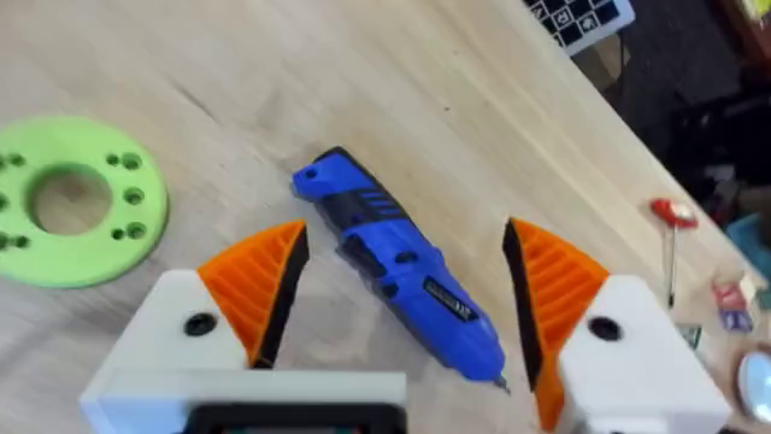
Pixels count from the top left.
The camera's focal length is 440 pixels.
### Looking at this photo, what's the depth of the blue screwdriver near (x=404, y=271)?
Measured from the camera, the blue screwdriver near (x=404, y=271) is 29.4 cm away.

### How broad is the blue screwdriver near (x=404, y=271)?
The width of the blue screwdriver near (x=404, y=271) is 5.3 cm.

